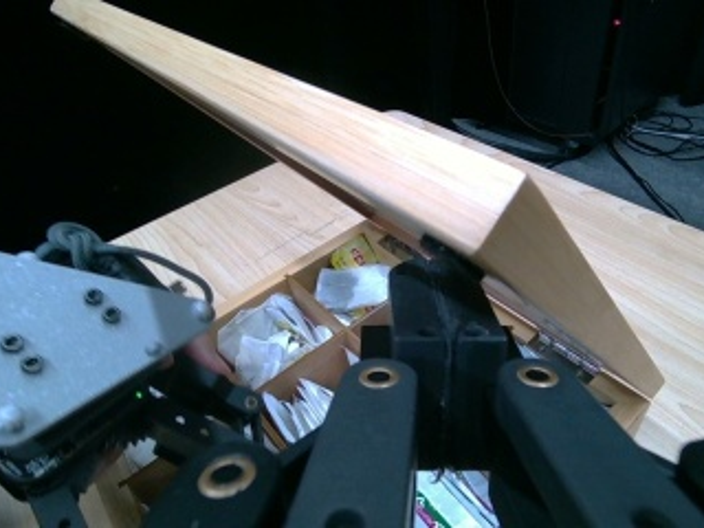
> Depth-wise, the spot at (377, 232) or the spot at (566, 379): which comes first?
spot at (566, 379)
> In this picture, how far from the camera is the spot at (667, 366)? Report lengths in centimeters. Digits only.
31.6
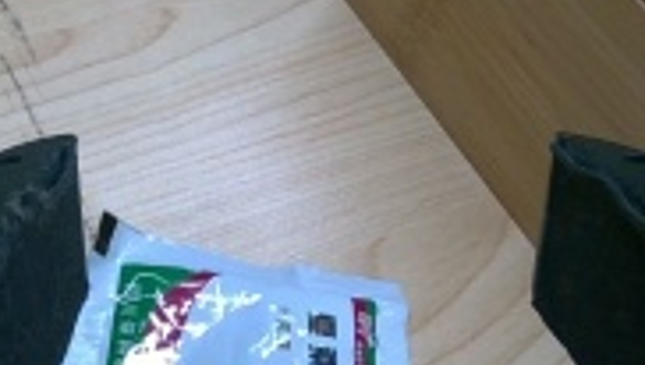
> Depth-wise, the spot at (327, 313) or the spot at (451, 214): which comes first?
spot at (327, 313)
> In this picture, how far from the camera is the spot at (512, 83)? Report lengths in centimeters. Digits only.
21.4
